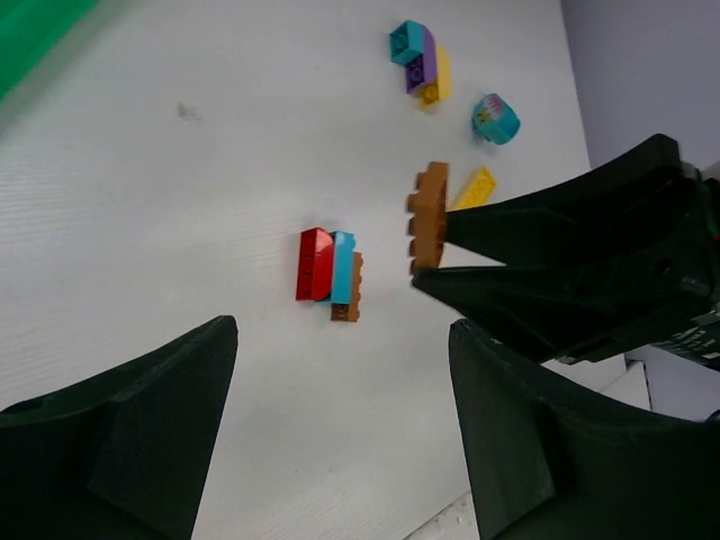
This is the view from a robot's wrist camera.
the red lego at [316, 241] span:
6 centimeters
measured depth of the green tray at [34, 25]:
26 centimeters
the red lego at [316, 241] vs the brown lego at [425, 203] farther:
the red lego
